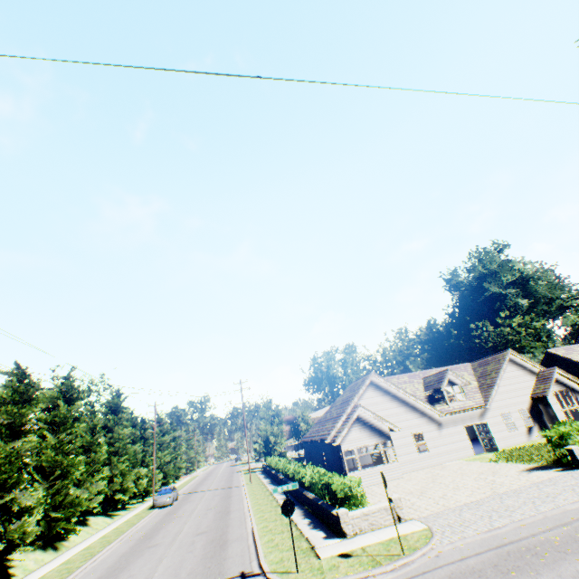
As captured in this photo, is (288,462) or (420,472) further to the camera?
(288,462)

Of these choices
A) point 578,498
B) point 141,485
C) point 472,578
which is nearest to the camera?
point 472,578

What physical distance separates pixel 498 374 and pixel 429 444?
10.2 meters

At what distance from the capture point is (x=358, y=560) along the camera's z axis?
31.6 feet

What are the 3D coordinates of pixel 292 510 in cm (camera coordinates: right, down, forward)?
(11, 802, 1049)

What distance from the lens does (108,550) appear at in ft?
58.4

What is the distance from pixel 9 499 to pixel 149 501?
25862mm

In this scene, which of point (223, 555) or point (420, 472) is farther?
point (420, 472)

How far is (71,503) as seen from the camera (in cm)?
2033

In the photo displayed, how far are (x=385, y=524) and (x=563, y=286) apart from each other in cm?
8555

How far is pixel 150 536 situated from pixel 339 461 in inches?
540

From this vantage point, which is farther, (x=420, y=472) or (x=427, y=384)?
(x=427, y=384)

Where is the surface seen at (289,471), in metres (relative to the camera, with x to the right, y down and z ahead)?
(-0.04, 15.56, 24.70)

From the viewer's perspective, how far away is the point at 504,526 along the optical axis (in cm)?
1013

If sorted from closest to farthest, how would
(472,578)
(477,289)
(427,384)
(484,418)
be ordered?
1. (472,578)
2. (484,418)
3. (427,384)
4. (477,289)

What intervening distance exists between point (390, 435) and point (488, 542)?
13702 millimetres

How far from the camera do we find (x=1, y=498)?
15.8m

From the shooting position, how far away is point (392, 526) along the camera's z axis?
12.0m

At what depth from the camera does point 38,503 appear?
1655 cm

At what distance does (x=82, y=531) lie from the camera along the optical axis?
75.5ft

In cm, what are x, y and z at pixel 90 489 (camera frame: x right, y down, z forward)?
(-1698, 1706, 2464)

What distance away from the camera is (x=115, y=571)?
13758mm

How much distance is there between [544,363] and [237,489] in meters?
40.3
